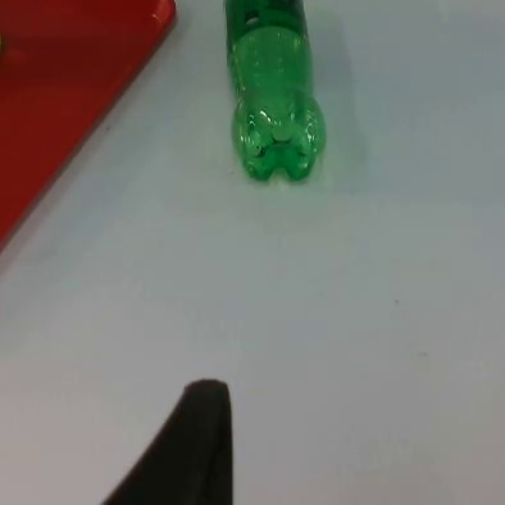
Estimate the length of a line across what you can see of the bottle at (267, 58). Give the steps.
Real size ≈ 5.7 cm
Opposite edges: (228, 61), (311, 55)
Size in pixels = √((311 − 228)² + (61 − 55)²) = 83 px
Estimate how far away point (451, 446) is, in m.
0.392
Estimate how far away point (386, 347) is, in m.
0.429
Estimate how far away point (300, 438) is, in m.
0.398
